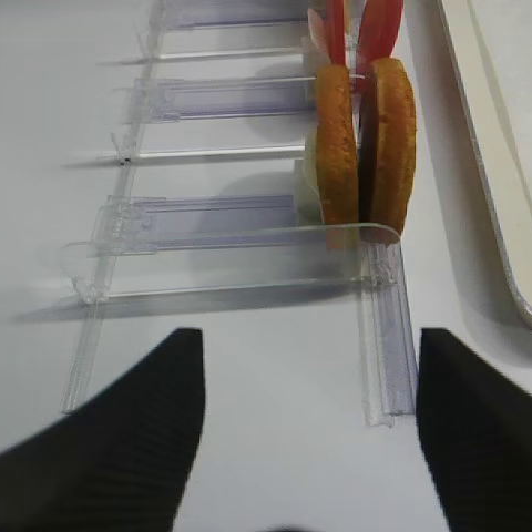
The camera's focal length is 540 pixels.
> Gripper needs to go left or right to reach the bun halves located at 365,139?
right
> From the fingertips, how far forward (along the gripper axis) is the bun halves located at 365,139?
around 17.9 centimetres
